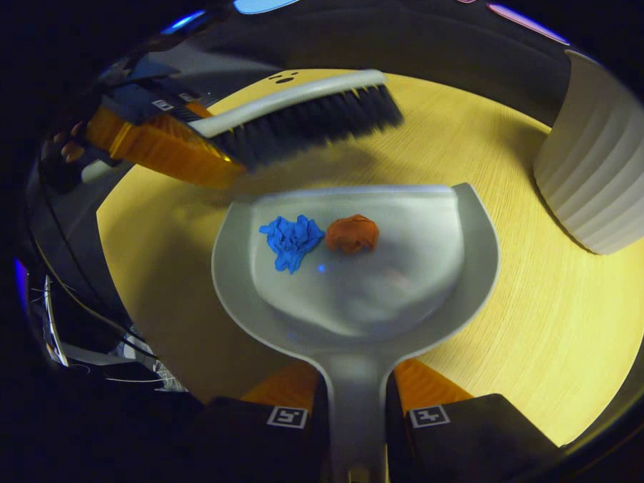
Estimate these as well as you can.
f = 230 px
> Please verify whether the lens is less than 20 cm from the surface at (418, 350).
Yep
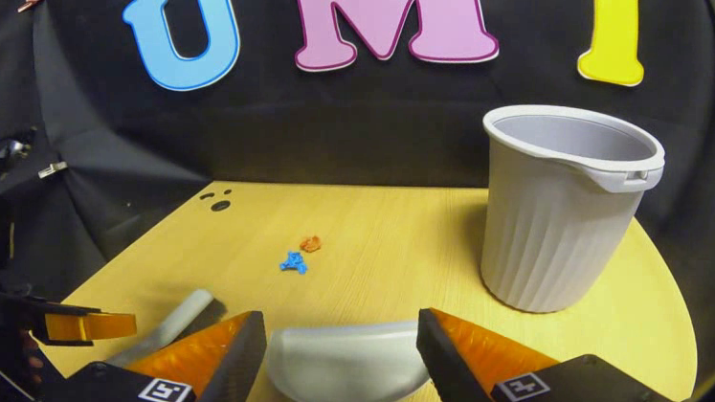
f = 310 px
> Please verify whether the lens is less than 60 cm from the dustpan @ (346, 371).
Yep
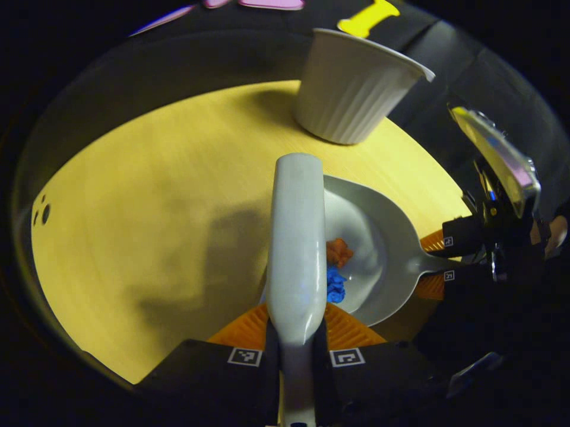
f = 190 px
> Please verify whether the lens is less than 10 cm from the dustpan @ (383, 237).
Nope
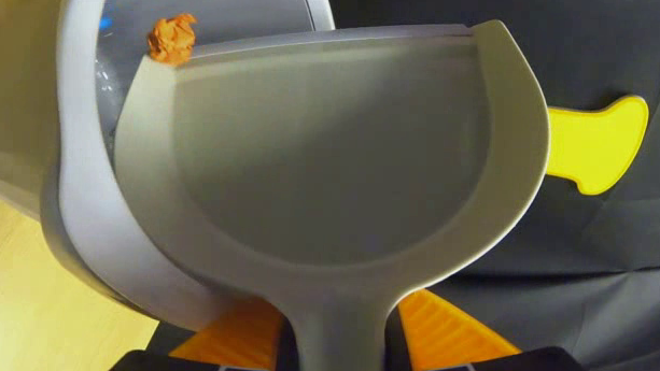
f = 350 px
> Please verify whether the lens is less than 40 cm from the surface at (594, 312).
Nope
